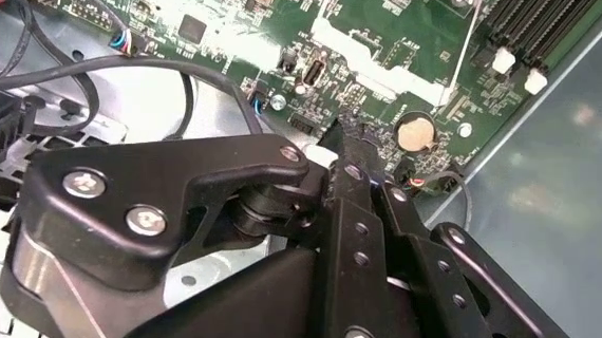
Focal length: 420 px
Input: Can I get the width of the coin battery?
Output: 22 mm
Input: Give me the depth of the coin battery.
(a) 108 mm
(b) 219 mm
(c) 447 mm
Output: b
